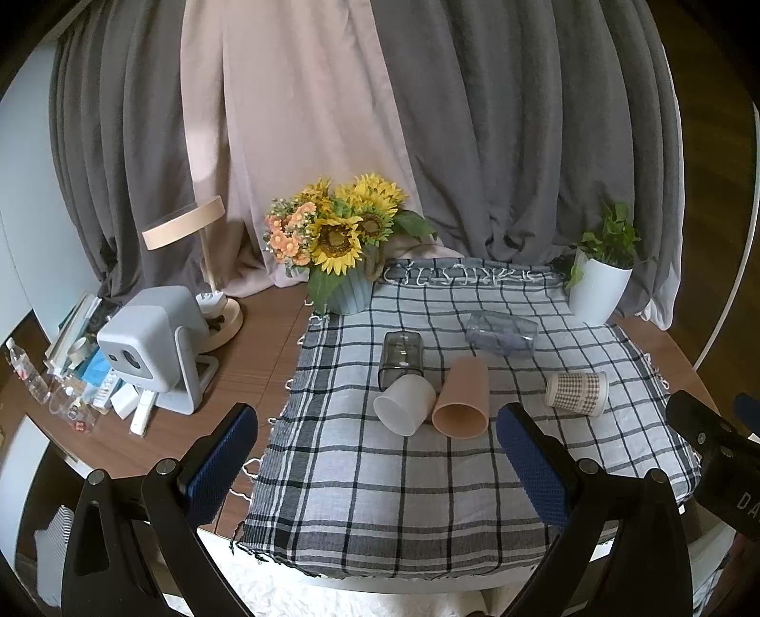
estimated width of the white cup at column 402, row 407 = 82 millimetres
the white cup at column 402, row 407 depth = 341 millimetres
